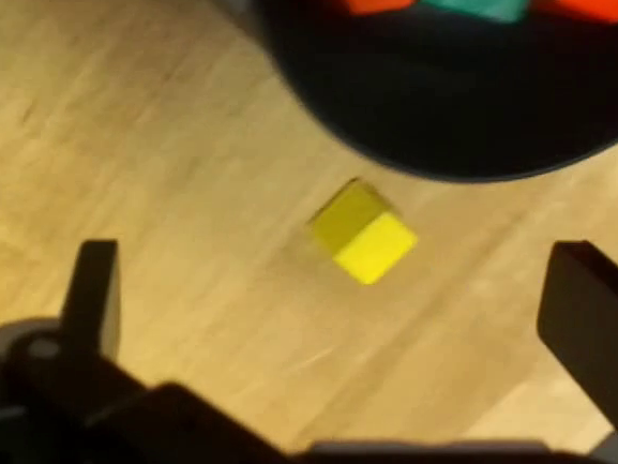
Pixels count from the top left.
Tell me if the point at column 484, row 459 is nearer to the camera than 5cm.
no

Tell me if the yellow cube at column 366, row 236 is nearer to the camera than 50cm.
yes

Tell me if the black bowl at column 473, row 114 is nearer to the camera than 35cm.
yes

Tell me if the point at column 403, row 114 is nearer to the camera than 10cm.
no

